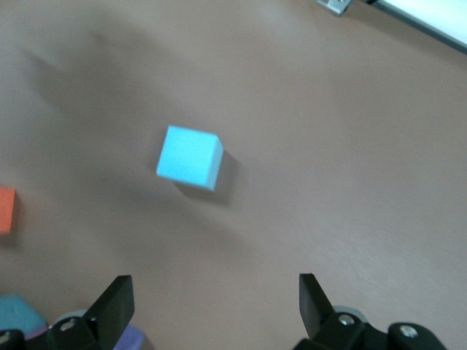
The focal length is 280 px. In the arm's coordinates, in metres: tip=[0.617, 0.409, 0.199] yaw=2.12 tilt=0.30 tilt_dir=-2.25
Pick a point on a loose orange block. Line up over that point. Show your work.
Loose orange block: pixel (6, 210)
Going straight down, the gripper lands at: (241, 248)
Gap right in the image: about -0.323 m
Gap up in the image: about 0.052 m
Image right, in the arm's axes = (cos(yaw), sin(yaw)) = (cos(2.12), sin(2.12)) = (-0.522, 0.853)
Image up, in the arm's axes = (-sin(yaw), cos(yaw)) = (-0.853, -0.522)
Move = gap right * image right + gap up * image up = -0.323 * (-0.522, 0.853) + 0.052 * (-0.853, -0.522) = (0.124, -0.303) m
New position = tip + move = (0.617, 0.409) + (0.124, -0.303) = (0.741, 0.106) m
Distance to move = sqrt(0.124^2 + (-0.303)^2) = 0.327 m
Lined up to begin with (within 0.02 m)? 0.327 >= 0.02, so no
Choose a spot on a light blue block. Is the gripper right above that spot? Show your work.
Light blue block: pixel (190, 156)
Going straight down, the gripper lands at: (241, 248)
Gap right in the image: about -0.052 m
Gap up in the image: about 0.107 m
Image right, in the arm's axes = (cos(yaw), sin(yaw)) = (cos(2.12), sin(2.12)) = (-0.522, 0.853)
Image up, in the arm's axes = (-sin(yaw), cos(yaw)) = (-0.853, -0.522)
Move = gap right * image right + gap up * image up = -0.052 * (-0.522, 0.853) + 0.107 * (-0.853, -0.522) = (-0.064, -0.100) m
New position = tip + move = (0.617, 0.409) + (-0.064, -0.100) = (0.553, 0.309) m
Distance to move = sqrt((-0.064)^2 + (-0.100)^2) = 0.119 m
Lined up (within 0.02 m)? 0.119 >= 0.02, so no
